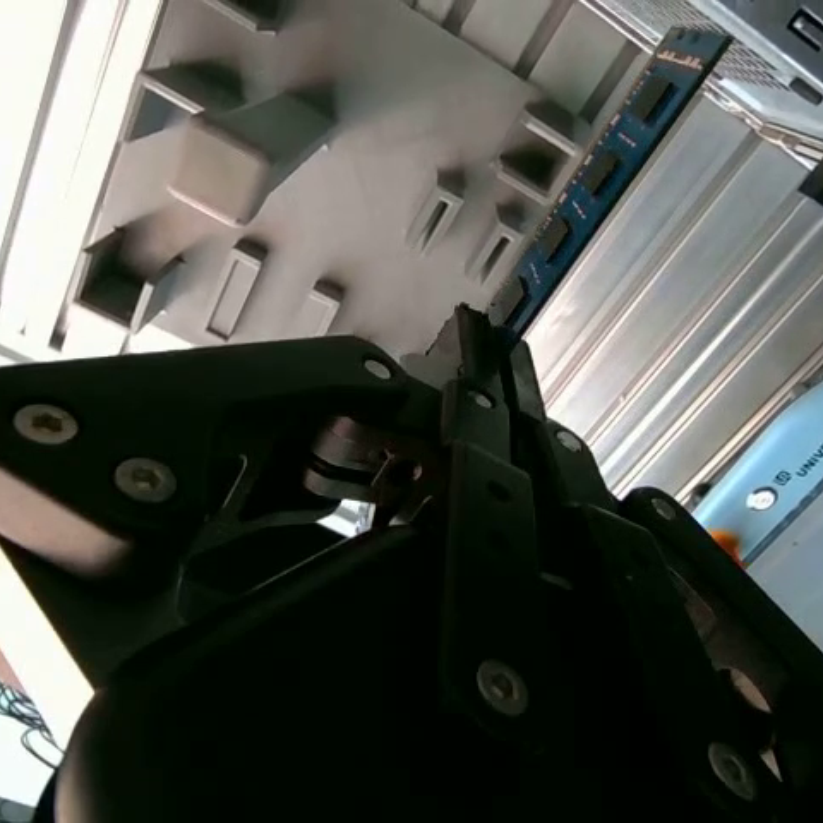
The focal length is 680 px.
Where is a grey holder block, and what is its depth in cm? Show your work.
Location: (434, 218)
Opposite edges: (416, 249), (459, 175)
Apparent size = √((459 - 416)² + (249 - 175)²) = 86 px
Physical size ≈ 4.3 cm
Depth = focal length · physical size / apparent size = 680 · 4.3 / 86 = 34.0 cm
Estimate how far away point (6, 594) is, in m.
0.074
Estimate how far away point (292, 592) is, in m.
0.074
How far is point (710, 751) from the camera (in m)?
0.071
